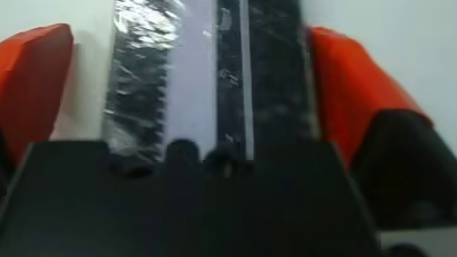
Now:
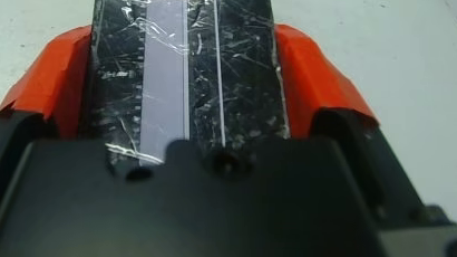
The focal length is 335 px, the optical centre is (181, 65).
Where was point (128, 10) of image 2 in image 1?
moved
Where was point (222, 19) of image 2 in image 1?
moved
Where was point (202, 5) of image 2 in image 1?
moved
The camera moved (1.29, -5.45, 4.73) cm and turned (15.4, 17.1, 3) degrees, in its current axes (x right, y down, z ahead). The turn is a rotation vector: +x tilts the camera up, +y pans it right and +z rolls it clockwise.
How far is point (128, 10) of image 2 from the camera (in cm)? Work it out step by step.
Match in image 1: it moved, so can't triangulate
Depth ≈ 11.7 cm
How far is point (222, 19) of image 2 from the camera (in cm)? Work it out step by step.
Match in image 1: it moved, so can't triangulate
Depth ≈ 11.3 cm
